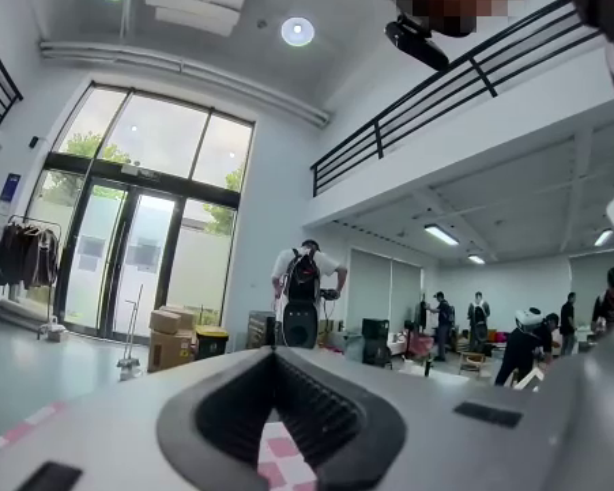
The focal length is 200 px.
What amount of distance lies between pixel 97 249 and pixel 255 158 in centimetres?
301.7

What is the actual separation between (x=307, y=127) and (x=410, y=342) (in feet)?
17.228

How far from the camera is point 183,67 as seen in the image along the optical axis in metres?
2.479

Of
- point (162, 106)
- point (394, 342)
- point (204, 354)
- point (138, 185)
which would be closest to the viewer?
point (204, 354)

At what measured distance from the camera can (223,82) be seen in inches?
114.68

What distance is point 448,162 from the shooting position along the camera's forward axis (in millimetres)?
1690

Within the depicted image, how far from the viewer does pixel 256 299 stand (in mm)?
3060

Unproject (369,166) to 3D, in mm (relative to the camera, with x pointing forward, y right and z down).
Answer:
(2506, 807, -986)

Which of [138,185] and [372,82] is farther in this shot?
[372,82]

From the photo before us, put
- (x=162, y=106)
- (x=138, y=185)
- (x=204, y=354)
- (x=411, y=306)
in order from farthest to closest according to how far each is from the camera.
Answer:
(x=411, y=306) > (x=162, y=106) > (x=138, y=185) > (x=204, y=354)

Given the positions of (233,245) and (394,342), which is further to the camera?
(394,342)

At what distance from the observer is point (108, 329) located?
6.470 ft

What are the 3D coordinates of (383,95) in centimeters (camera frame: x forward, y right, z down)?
(273.8, 125.0, -227.3)

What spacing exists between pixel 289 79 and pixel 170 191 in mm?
3581

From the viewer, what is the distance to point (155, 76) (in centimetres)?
242.9

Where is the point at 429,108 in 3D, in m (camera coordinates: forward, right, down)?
(2.011, 1.473, -1.559)

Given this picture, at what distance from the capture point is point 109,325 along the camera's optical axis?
6.549 ft

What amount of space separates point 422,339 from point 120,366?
17.699 feet

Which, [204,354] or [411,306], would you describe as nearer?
[204,354]

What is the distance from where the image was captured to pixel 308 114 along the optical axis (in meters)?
3.854

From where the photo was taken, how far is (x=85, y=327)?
176.7cm

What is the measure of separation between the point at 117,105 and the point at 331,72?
169.97 inches

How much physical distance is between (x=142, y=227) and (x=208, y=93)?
2.754m
